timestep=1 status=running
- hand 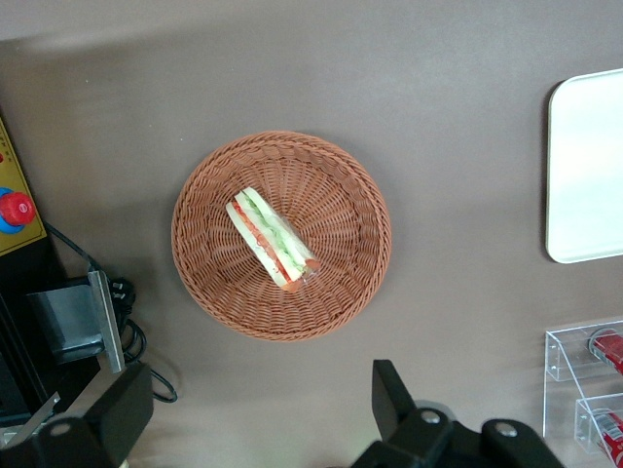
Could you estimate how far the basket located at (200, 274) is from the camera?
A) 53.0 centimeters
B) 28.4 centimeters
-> A
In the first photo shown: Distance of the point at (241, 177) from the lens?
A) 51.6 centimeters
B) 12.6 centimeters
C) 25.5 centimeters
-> A
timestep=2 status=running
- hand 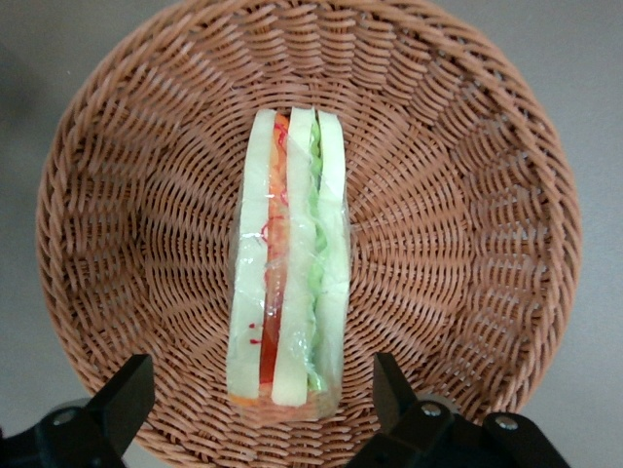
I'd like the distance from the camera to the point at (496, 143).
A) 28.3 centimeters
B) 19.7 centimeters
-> B
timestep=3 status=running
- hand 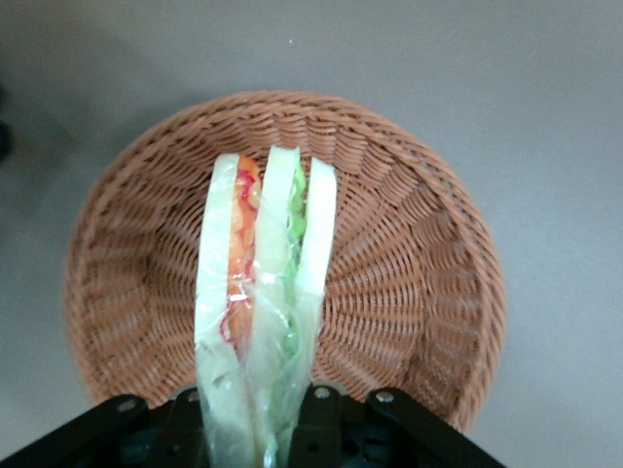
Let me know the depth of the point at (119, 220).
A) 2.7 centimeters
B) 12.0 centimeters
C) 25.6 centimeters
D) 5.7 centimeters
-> C
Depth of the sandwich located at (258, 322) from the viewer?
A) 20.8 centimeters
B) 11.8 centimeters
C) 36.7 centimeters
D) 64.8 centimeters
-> B
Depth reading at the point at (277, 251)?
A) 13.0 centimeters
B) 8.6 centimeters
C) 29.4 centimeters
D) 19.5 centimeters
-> A
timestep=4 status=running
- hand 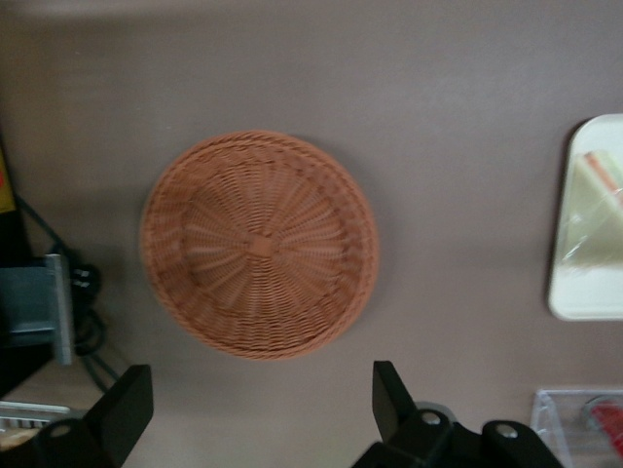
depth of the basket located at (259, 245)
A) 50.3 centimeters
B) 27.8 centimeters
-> A
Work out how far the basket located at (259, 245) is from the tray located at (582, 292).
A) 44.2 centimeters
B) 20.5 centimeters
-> A
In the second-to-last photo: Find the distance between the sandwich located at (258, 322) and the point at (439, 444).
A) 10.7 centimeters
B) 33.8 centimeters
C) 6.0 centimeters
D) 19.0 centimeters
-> C
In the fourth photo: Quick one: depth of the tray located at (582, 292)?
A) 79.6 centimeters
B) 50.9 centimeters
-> B
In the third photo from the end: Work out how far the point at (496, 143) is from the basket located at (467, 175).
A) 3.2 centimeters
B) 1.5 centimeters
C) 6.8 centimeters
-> A
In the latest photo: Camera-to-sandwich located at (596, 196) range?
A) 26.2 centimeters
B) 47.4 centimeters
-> B
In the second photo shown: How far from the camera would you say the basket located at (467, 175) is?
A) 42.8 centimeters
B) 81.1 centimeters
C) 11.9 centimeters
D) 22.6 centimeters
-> D
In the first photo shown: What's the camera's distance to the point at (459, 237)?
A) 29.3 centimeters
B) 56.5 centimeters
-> B
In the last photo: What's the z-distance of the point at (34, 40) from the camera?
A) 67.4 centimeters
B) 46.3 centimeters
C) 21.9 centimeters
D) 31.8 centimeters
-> B
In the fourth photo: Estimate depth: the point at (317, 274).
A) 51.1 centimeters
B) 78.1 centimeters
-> A
